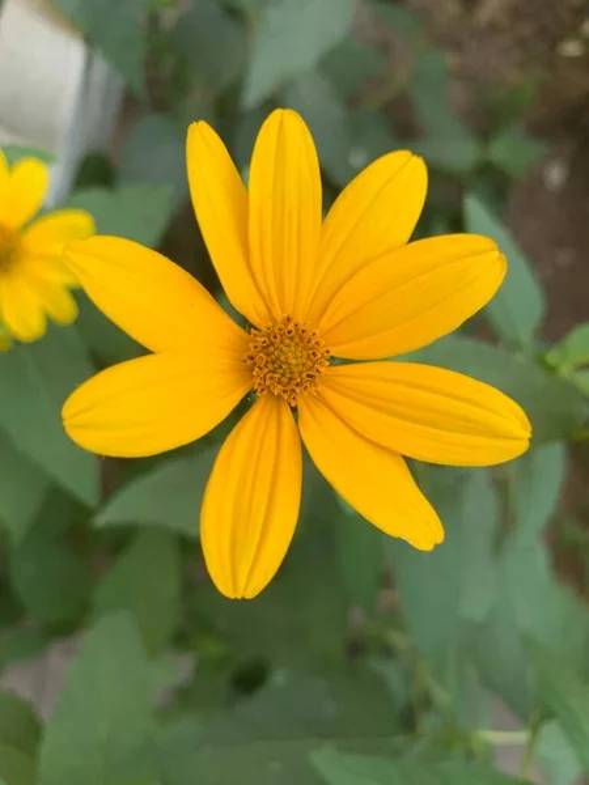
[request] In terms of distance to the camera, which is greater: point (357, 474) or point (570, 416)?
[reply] point (570, 416)
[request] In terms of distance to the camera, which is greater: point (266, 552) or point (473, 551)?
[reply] point (473, 551)
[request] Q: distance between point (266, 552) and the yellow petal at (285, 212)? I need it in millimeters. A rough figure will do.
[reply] around 50 mm
